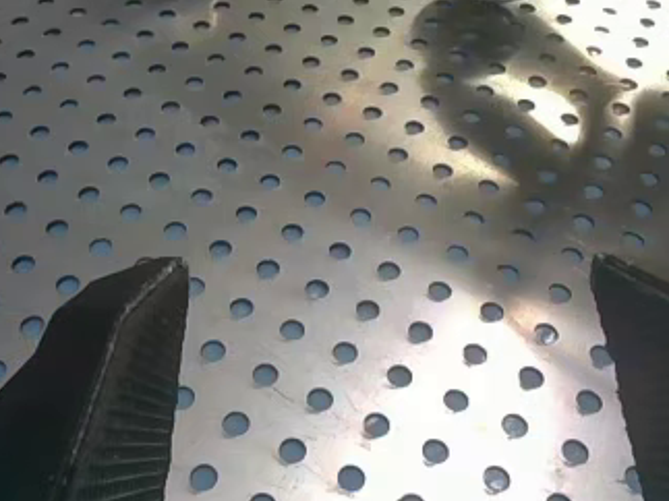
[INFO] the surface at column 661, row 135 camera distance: 27 cm
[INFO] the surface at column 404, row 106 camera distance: 27 cm
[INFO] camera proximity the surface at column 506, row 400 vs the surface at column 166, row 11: The surface at column 506, row 400
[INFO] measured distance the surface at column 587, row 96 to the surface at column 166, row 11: 16 cm
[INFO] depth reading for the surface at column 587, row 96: 29 cm
